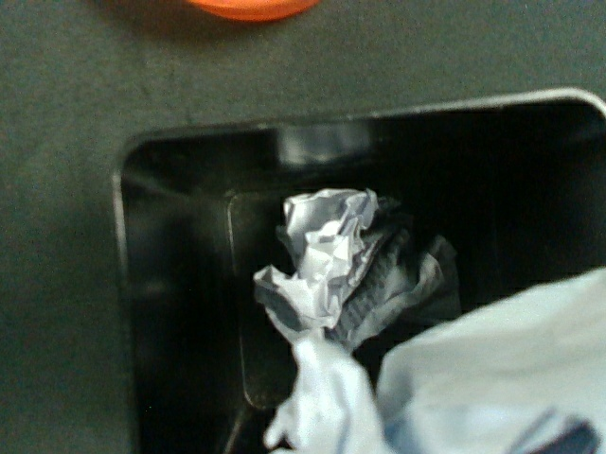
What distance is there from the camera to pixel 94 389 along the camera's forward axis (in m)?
0.243

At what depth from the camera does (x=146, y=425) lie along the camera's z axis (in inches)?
4.67

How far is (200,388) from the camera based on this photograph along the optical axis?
169 mm

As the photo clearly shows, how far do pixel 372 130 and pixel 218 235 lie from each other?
0.113 metres

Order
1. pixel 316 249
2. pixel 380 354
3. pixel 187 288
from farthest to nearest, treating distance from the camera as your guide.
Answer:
pixel 380 354 > pixel 316 249 > pixel 187 288

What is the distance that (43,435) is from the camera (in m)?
0.244

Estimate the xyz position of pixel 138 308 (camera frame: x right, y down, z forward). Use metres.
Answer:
(-0.034, 0.017, 0.119)

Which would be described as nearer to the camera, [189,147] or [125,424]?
[189,147]

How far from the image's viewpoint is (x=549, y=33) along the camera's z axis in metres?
0.241

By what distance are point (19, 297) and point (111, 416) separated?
63 mm

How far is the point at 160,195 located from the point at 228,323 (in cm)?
10.1

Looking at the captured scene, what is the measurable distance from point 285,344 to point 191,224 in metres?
0.085

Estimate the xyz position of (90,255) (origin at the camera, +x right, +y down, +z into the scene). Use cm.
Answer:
(-9.0, 1.2, 24.4)

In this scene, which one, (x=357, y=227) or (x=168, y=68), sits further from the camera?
(x=168, y=68)

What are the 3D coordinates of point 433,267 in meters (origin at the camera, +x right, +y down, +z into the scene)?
(0.041, 0.013, 0.185)

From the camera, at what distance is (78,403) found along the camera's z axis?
0.800 feet

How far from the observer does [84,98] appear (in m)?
0.244

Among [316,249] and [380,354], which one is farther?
[380,354]

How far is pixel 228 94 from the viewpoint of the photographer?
243 millimetres

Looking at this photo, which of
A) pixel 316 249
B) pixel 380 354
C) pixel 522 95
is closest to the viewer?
pixel 522 95

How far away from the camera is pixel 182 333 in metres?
0.154

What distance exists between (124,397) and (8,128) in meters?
0.124
